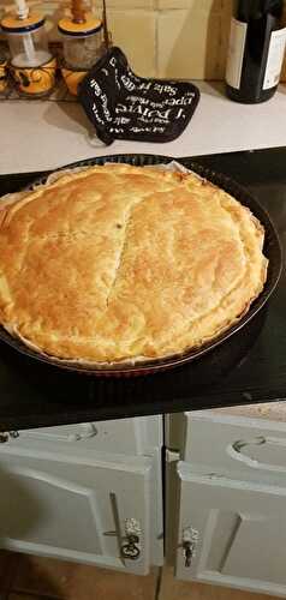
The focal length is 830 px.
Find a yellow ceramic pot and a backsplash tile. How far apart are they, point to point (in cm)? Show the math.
Yellow ceramic pot: pixel (35, 78), depth ≈ 119.1 cm
Backsplash tile: pixel (189, 45), depth ≈ 120.7 cm
Gap across the image ≈ 22.8 cm
Depth gap = 120.7 − 119.1 = 1.6 cm
Distance = √(gap across the image² + depth gap²) = √(22.8² + 1.6²) = 22.9 cm
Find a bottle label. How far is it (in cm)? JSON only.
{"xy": [236, 53], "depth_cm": 114.1}
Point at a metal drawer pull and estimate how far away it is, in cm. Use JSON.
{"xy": [131, 540], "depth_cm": 115.4}
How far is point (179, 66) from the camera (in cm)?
123.3
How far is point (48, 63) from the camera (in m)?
1.185
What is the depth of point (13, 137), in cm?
117.2
